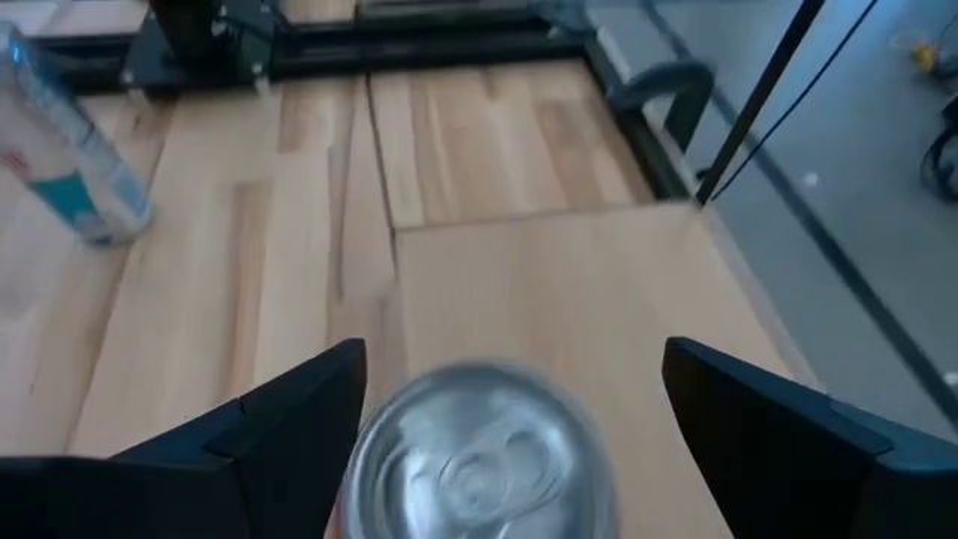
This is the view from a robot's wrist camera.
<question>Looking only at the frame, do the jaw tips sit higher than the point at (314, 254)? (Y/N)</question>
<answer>N</answer>
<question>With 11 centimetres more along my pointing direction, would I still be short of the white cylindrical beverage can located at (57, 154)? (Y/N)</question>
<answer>Y</answer>
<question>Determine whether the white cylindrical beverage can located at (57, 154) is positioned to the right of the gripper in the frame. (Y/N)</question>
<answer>N</answer>
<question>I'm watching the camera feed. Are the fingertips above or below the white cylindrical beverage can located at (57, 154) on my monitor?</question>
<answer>below</answer>
